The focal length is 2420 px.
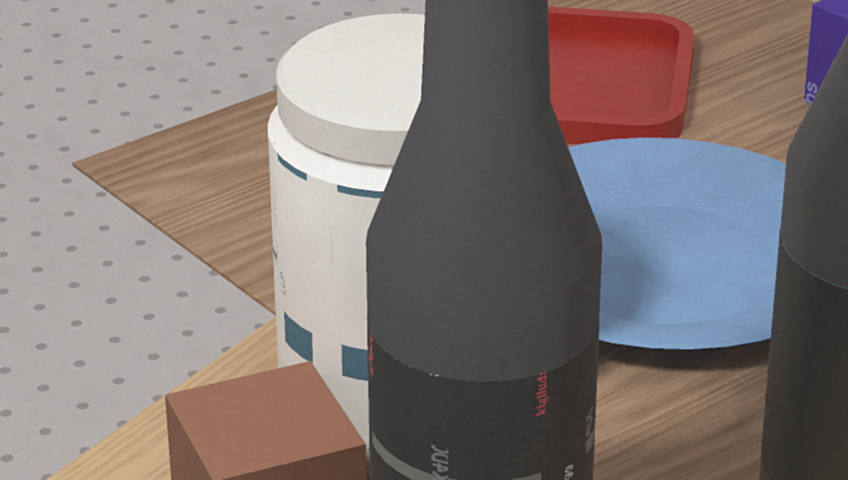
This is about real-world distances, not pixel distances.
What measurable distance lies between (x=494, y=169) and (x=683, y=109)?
36.7 cm

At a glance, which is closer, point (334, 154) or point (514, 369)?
point (514, 369)

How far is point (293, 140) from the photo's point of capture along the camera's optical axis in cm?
70.8

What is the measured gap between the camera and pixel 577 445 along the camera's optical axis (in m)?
0.626

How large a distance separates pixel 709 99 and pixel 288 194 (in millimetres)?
300

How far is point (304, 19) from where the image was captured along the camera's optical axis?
2.535 m

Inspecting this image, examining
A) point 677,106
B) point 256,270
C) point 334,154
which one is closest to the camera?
point 334,154

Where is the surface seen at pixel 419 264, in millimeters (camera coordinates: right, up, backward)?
(-1, -6, -592)

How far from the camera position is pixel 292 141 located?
27.89 inches

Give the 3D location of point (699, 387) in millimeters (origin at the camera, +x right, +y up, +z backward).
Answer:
(90, -48, -796)

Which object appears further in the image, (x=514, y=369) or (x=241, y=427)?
(x=241, y=427)

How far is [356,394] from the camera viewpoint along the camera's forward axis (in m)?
0.731

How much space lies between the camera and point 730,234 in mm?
870

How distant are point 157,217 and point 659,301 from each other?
0.190 m

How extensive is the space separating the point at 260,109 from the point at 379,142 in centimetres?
28.0

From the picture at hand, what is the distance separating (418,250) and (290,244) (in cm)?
13.5

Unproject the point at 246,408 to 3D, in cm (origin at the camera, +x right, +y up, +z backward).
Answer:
(-5.2, -4.9, -71.0)

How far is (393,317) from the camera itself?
604 millimetres

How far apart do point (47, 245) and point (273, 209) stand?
1.452m

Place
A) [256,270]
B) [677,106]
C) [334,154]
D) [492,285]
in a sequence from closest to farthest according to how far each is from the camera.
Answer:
[492,285], [334,154], [256,270], [677,106]

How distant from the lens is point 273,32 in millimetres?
2509

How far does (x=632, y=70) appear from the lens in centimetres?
98.1
